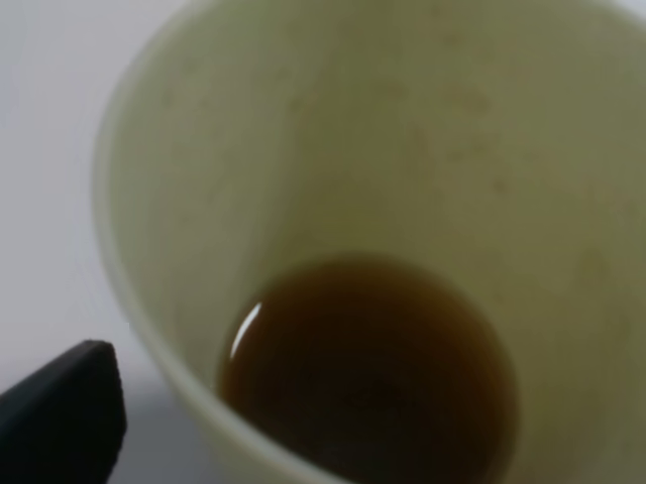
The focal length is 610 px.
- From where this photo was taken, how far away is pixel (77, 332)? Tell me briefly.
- The distance from the camera to pixel (77, 332) is 17.6 centimeters.
